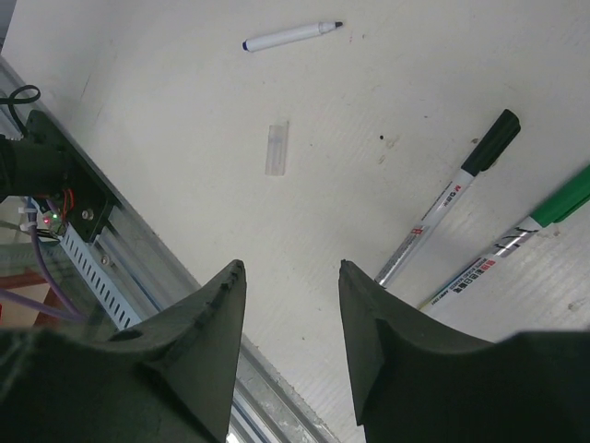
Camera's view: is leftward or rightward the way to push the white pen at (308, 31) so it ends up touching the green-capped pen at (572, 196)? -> rightward
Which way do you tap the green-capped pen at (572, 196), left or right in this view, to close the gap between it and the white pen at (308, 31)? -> left
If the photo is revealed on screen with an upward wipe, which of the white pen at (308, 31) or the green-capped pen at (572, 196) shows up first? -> the green-capped pen
